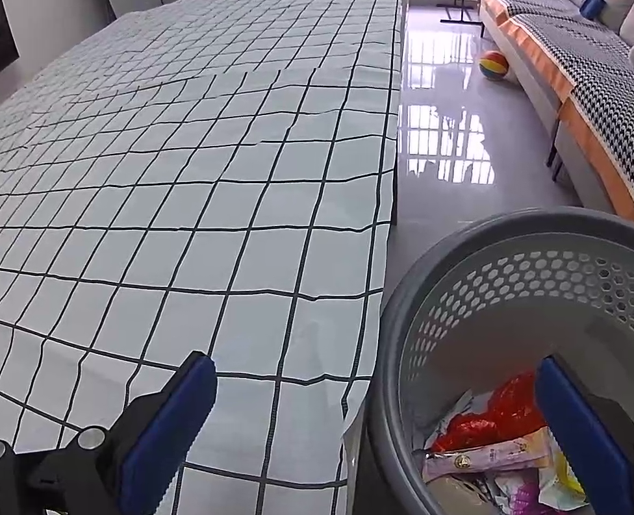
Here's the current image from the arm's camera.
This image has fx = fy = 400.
I want the one farther from the camera, the pink sachet at (x=479, y=459) or pixel (x=270, y=21). -> pixel (x=270, y=21)
Which is further into the scene, the grey perforated laundry basket at (x=564, y=238) or the red plastic wrapper at (x=510, y=412)? -> the red plastic wrapper
how far away is pixel (x=369, y=46) from the camera in this shot
[centimeters] -> 42.3 cm
Is pixel (x=575, y=155) in front of pixel (x=227, y=180), as seen from the camera? -> no
From where this photo was taken, how far away is pixel (x=571, y=53), in centimeters? -> 105.5 cm
What depth would a depth sensor at the camera report for pixel (x=386, y=34), in centimeters? -> 44.8 cm
